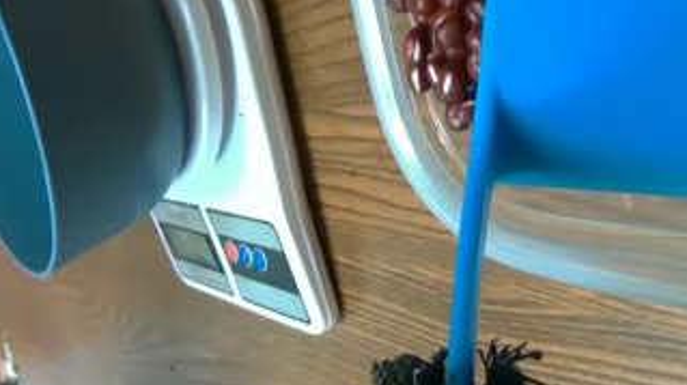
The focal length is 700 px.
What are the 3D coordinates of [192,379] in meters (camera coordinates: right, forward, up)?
(-0.105, 0.545, -0.134)

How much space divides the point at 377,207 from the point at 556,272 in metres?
0.17

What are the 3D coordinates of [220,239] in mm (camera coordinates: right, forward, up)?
(-61, 384, -24)

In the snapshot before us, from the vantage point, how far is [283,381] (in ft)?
1.40

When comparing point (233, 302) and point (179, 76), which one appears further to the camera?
point (233, 302)

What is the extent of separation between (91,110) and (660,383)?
0.22 metres

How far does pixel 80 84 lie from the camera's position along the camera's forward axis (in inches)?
10.46

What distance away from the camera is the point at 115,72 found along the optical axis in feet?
0.90

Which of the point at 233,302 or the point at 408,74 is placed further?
the point at 233,302

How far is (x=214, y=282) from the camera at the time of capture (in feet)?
1.37

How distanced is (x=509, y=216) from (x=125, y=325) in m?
0.54

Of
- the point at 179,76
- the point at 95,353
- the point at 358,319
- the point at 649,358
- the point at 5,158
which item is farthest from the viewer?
the point at 95,353

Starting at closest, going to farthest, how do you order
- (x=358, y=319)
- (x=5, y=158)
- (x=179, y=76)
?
1. (x=179, y=76)
2. (x=358, y=319)
3. (x=5, y=158)

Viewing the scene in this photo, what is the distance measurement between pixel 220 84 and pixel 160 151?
0.04m

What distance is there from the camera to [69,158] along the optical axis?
0.27 metres

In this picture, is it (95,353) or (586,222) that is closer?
(586,222)

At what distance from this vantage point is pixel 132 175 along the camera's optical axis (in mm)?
298

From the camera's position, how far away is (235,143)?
0.33 m

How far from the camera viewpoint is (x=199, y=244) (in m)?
0.41

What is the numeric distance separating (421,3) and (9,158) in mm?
311

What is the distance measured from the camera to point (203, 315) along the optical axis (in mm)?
489

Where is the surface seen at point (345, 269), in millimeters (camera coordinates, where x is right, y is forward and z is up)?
(3, 335, -36)

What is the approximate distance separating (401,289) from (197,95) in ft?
0.39
